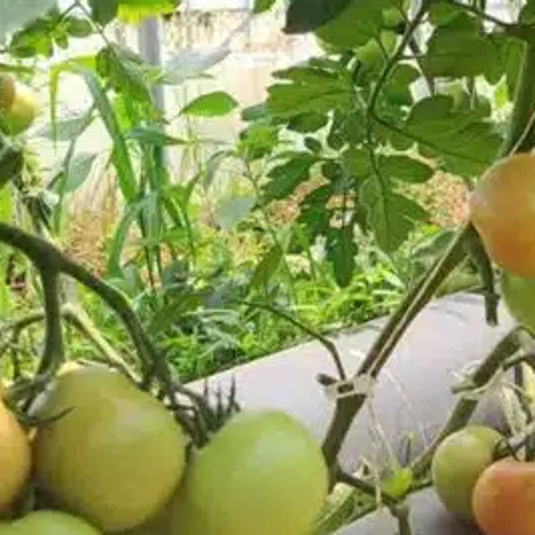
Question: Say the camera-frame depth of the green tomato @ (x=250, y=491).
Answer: roughly 0.718 m

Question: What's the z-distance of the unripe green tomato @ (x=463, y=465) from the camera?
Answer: roughly 1.164 m

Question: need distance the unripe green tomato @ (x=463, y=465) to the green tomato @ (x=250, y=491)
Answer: roughly 0.469 m

